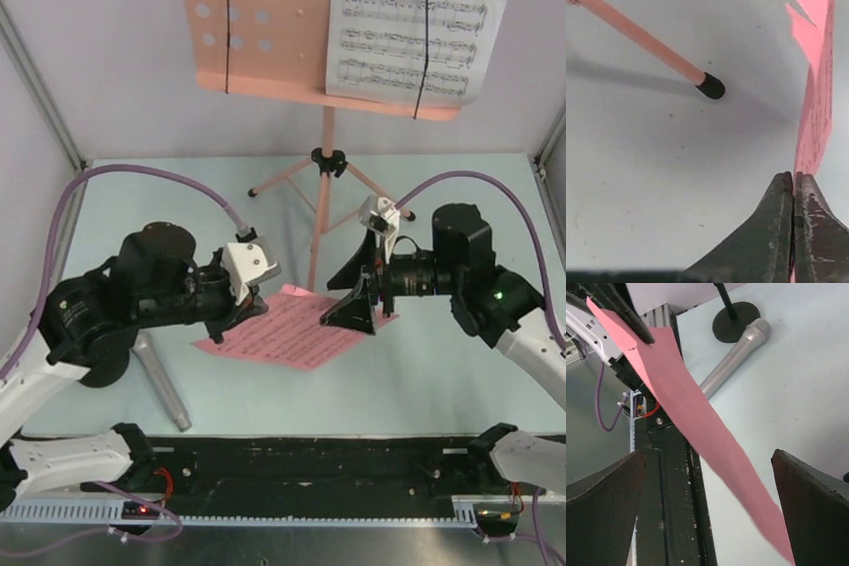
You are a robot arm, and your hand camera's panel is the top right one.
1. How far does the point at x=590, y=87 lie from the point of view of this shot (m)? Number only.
0.533
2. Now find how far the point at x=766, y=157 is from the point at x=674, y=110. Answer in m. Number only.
0.104
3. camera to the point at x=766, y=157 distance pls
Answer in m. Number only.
0.475
